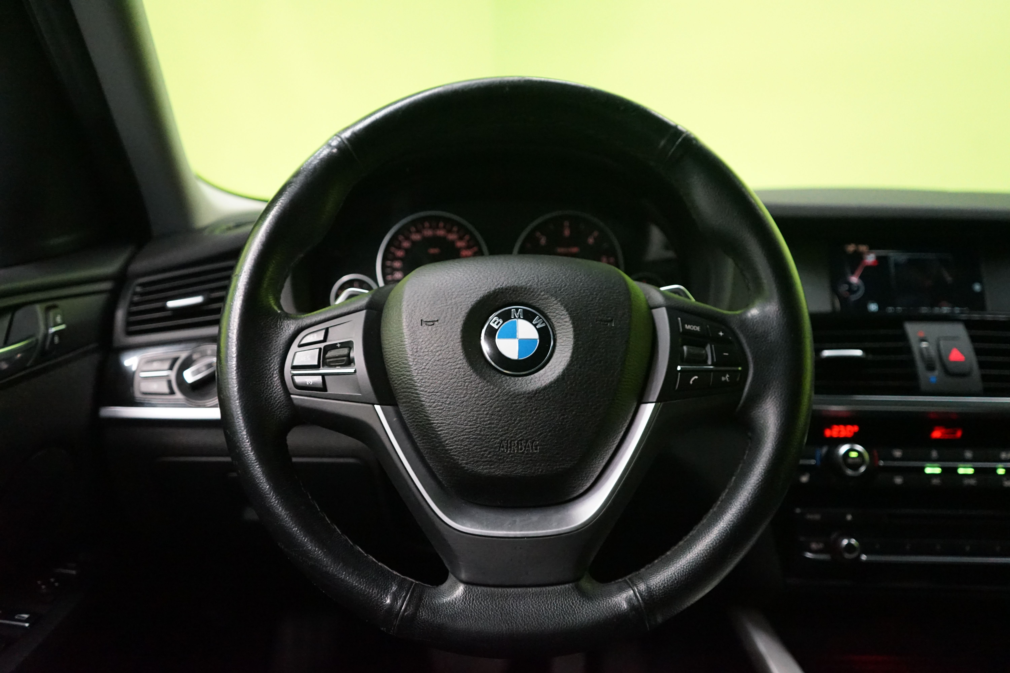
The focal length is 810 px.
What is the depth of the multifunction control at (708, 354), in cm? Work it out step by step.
Endpoints: (673, 309), (673, 399)
True size ≈ 5.7 cm
Size in pixels = 399 - 309 = 90 px
Distance = focal length * true size / size in pixels = 810 * 5.7 / 90 = 51.3 cm
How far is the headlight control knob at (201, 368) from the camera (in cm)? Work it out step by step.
Endpoints: (183, 379), (216, 362)
True size ≈ 3.1 cm
Size in pixels = sqrt((216 - 183)^2 + (379 - 362)^2) = 37 px
Distance = focal length * true size / size in pixels = 810 * 3.1 / 37 = 67.9 cm
